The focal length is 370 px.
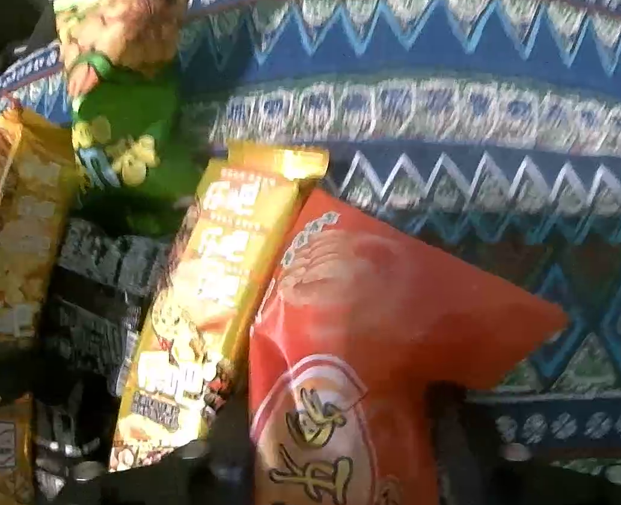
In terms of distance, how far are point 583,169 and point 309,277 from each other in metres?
0.123

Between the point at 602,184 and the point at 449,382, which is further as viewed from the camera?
the point at 602,184

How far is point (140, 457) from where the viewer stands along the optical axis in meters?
0.106

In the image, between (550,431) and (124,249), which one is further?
(124,249)

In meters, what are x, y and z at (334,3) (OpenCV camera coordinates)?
(0.008, -0.119, 0.149)

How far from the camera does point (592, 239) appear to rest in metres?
0.115

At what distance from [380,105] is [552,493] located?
14.5 centimetres

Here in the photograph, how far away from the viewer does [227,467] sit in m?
0.070

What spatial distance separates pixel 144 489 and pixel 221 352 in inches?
2.06

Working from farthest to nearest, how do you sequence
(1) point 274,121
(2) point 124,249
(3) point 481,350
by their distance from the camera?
(1) point 274,121 → (2) point 124,249 → (3) point 481,350

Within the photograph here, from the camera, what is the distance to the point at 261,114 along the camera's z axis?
157 mm

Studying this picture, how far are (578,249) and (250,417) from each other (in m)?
0.130

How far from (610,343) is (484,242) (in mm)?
66

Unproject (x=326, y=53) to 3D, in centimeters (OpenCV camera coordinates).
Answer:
(0.5, -9.0, 15.1)

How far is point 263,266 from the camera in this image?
11.6 centimetres

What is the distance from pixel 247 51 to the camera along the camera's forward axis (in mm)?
161

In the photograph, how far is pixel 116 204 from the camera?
0.458 feet

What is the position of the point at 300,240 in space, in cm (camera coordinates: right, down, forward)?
(-0.3, -0.3, 10.5)

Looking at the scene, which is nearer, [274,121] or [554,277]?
[554,277]

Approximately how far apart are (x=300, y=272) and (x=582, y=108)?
5.58 inches

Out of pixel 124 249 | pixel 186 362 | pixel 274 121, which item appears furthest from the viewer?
pixel 274 121

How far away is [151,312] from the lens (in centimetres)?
12.2

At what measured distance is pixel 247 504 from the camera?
7.1 centimetres
